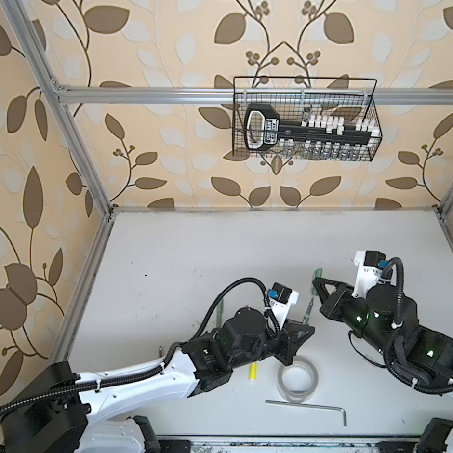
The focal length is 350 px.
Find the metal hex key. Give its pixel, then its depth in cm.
(310, 406), 82.7 cm
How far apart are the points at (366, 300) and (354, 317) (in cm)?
8.5
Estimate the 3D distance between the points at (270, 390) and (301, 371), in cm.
8.8
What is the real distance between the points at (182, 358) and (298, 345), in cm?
25.0
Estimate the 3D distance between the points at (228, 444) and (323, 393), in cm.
24.7
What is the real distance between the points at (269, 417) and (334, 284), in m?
0.38
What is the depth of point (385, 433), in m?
0.79
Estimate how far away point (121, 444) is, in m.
0.58
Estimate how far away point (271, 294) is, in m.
0.66
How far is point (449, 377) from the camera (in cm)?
49.7
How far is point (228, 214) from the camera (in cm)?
122.0
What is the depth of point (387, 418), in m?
0.81
